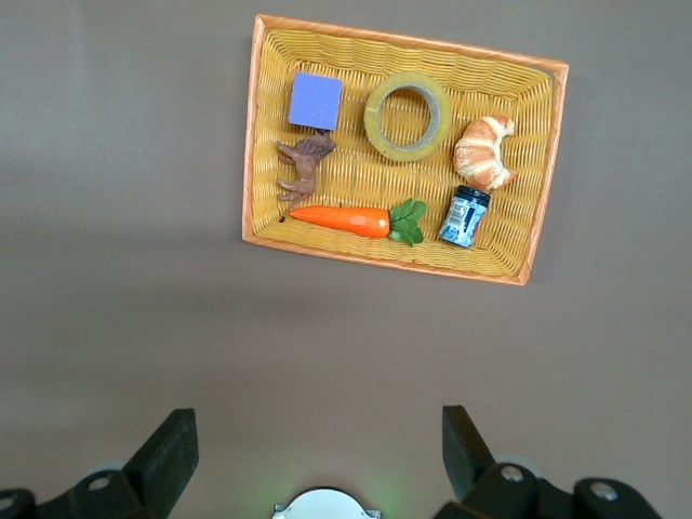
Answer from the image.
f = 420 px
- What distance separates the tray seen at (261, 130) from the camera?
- Measured from the camera, the tray seen at (261, 130) is 54.3 cm away.
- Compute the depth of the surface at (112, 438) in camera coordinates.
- The scene depth at the surface at (112, 438) is 68.6 cm.
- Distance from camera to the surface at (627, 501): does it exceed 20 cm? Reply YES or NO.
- NO
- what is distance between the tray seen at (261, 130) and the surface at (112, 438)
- A string stretched from the tray seen at (261, 130) to the surface at (112, 438) would measure 55.8 cm.
